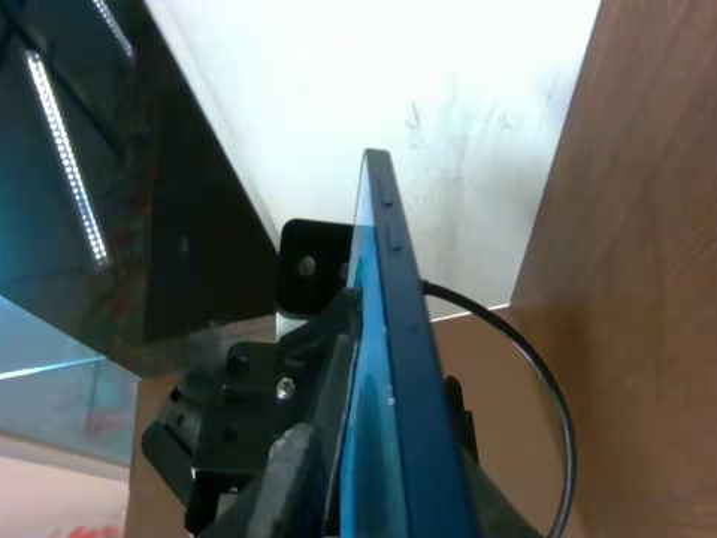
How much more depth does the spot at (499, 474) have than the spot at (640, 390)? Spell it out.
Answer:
Thirty-five centimetres.
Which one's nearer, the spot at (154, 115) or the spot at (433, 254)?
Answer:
The spot at (154, 115).
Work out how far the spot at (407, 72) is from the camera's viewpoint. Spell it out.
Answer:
Forty-seven centimetres.
